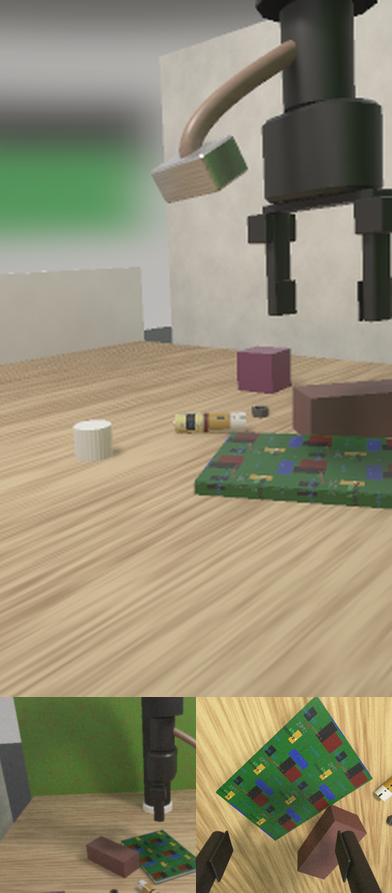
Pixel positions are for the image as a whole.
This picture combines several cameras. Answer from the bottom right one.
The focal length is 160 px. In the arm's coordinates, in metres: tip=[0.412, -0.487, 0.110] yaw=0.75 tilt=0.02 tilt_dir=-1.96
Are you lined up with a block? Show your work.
Block: pixel (324, 840)
Spot straight below the gripper: (290, 780)
Gap right in the image ~ 0.047 m
Gap up in the image ~ -0.077 m
Image right, in the arm's axes = (cos(yaw), sin(yaw)) = (cos(0.75), sin(0.75)) = (0.732, 0.682)
Image up, in the arm's axes = (-sin(yaw), cos(yaw)) = (-0.682, 0.732)
Move = gap right * image right + gap up * image up = 0.047 * (0.732, 0.682) + (-0.077) * (-0.682, 0.732) = (0.087, -0.024) m
New position = tip + move = (0.412, -0.487) + (0.087, -0.024) = (0.499, -0.511) m
Distance to move = sqrt(0.087**2 + (-0.024)**2) = 0.090 m
Lined up (within 0.02 m)? 0.090 >= 0.02, so no
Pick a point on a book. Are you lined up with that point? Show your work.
Book: pixel (296, 773)
Spot straight below the gripper: (290, 780)
Gap right in the image ~ 0.007 m
Gap up in the image ~ 0.011 m
Image right, in the arm's axes = (cos(yaw), sin(yaw)) = (cos(0.75), sin(0.75)) = (0.732, 0.682)
Image up, in the arm's axes = (-sin(yaw), cos(yaw)) = (-0.682, 0.732)
Move = gap right * image right + gap up * image up = 0.007 * (0.732, 0.682) + 0.011 * (-0.682, 0.732) = (-0.002, 0.013) m
New position = tip + move = (0.412, -0.487) + (-0.002, 0.013) = (0.410, -0.474) m
Distance to move = sqrt((-0.002)**2 + 0.013**2) = 0.013 m
Lined up (within 0.02 m)? 0.013 < 0.02, so yes
